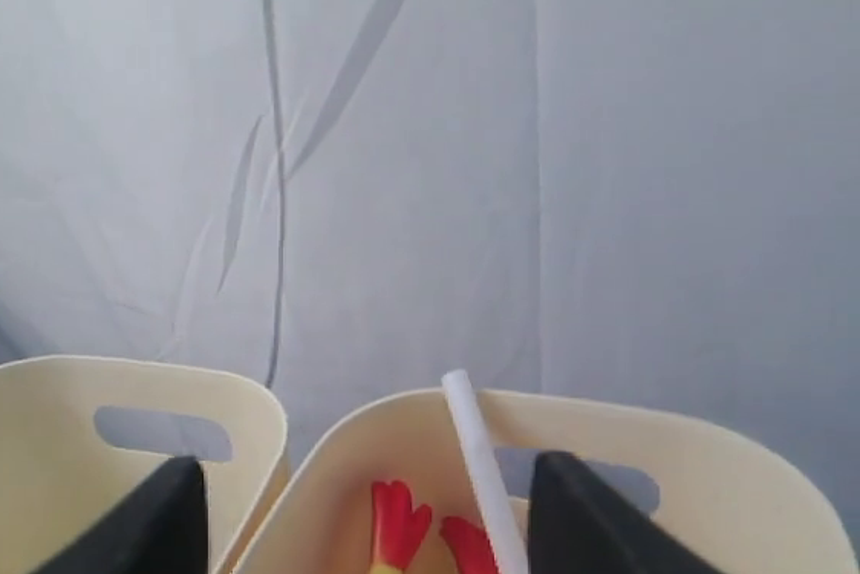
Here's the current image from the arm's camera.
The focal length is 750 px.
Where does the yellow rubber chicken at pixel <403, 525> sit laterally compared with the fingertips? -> 0.6in to the right
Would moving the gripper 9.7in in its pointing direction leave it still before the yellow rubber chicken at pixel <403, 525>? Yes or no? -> no
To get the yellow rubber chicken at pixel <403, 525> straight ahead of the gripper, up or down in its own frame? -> down
